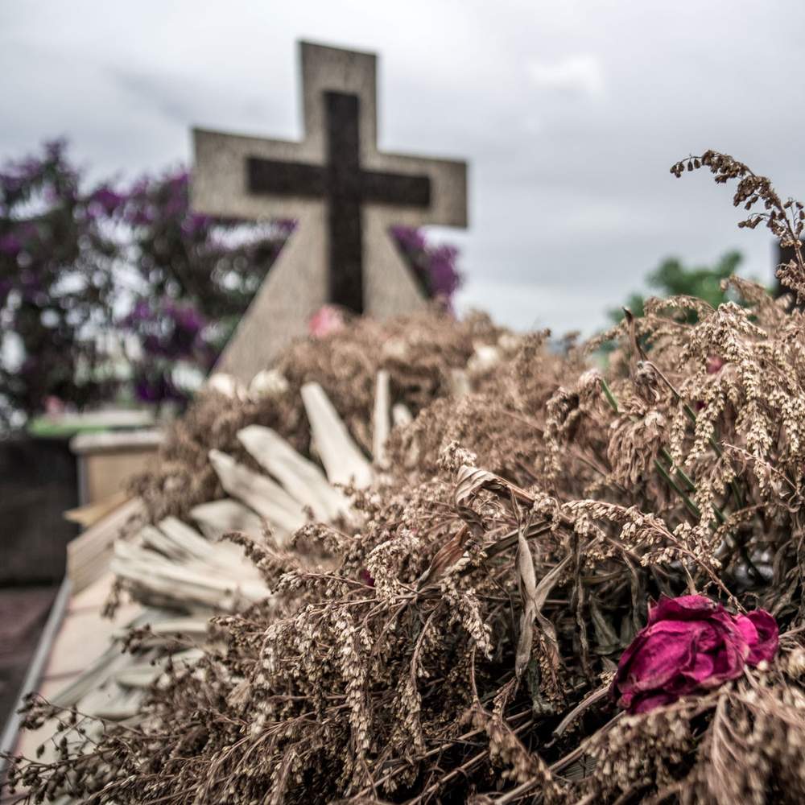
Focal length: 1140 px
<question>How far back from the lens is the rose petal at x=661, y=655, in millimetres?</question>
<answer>399 millimetres</answer>
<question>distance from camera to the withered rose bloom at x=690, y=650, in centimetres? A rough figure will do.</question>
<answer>40 centimetres</answer>
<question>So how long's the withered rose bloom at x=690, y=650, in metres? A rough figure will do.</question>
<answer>0.06 metres</answer>
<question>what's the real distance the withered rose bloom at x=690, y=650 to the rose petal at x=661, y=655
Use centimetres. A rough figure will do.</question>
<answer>1 centimetre</answer>
